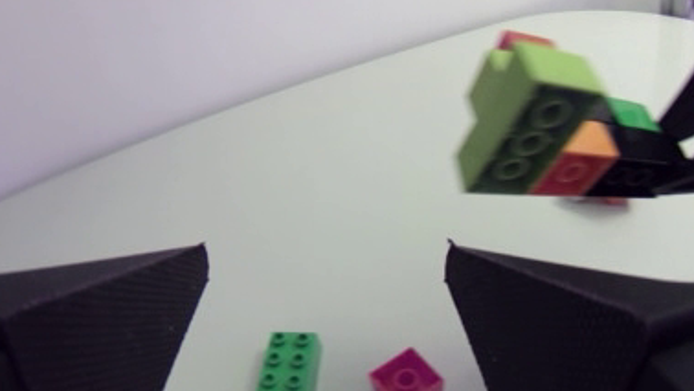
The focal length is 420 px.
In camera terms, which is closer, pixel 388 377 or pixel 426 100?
pixel 388 377

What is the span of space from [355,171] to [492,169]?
283 mm

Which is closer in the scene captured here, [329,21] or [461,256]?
[461,256]

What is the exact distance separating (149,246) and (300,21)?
41.3 centimetres

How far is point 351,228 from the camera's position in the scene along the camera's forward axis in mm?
367

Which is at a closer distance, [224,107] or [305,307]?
[305,307]

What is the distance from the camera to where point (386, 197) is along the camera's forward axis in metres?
0.392

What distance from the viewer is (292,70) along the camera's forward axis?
64.5cm

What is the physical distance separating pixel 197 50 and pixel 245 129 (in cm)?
15.0

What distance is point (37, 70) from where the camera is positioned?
0.463 m

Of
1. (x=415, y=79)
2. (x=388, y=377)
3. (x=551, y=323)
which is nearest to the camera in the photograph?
(x=551, y=323)

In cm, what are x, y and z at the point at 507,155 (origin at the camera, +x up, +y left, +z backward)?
(1.4, -5.9, -14.6)

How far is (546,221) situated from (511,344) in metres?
0.280

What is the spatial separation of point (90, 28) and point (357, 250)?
1.563ft

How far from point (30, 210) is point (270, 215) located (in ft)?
1.267

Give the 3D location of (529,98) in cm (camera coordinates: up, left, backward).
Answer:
(2.9, -5.8, -12.1)

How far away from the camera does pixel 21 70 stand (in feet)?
1.477

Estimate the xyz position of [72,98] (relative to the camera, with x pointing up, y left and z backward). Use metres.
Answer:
(0.135, 0.408, -0.511)

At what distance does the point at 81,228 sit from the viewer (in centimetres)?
42.3

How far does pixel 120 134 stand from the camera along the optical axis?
0.574 m

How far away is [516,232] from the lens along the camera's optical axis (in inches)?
12.87

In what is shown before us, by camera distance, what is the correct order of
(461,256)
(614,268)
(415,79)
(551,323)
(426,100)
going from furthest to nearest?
(415,79), (426,100), (614,268), (461,256), (551,323)

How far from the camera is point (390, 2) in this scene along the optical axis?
65.1cm
